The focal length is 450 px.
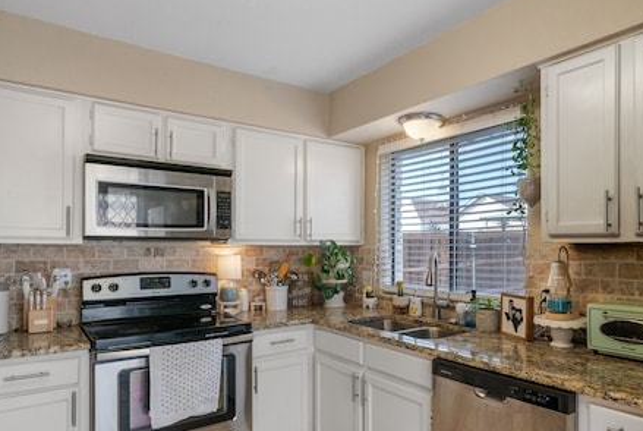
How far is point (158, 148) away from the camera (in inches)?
111

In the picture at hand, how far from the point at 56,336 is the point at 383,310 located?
1998 millimetres

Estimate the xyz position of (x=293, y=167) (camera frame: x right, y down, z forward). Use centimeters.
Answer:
(-18, -33, 327)

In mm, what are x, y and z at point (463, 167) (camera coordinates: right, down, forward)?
(913, -301, 2795)

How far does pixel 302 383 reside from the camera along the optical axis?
109 inches

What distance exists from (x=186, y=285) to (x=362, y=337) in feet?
4.09

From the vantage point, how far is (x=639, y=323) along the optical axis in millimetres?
1558

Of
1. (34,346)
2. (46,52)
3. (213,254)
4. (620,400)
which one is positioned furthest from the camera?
(213,254)

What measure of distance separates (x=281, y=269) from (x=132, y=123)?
1344 millimetres

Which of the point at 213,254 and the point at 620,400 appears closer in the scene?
the point at 620,400

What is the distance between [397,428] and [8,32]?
9.05 ft

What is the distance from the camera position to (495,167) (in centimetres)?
256

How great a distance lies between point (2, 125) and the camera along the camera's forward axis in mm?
2426

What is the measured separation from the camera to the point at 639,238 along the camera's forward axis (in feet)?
5.21

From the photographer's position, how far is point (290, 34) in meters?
2.56

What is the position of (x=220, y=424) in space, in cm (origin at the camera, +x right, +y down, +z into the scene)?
(-55, 116, 246)

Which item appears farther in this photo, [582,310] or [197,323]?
[197,323]

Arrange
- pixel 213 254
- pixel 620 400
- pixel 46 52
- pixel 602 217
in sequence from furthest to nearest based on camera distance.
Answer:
pixel 213 254
pixel 46 52
pixel 602 217
pixel 620 400

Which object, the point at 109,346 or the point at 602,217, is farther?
the point at 109,346

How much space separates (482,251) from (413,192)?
759 mm

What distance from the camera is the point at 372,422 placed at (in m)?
2.29

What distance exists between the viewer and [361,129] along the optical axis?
10.4ft

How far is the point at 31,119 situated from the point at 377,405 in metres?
2.30
